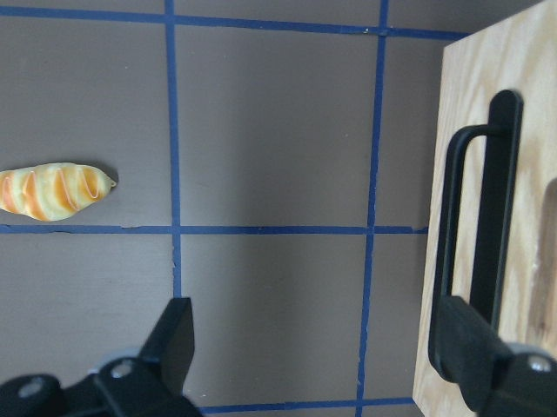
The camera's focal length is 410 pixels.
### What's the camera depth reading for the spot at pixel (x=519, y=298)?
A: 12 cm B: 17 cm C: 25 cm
C: 25 cm

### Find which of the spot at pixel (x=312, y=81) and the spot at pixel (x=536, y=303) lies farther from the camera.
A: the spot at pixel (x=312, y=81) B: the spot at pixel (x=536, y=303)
A: the spot at pixel (x=312, y=81)

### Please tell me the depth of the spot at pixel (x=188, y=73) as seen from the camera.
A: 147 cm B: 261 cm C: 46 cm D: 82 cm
C: 46 cm

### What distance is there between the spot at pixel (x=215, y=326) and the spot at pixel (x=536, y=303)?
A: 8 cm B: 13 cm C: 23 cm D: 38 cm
D: 38 cm

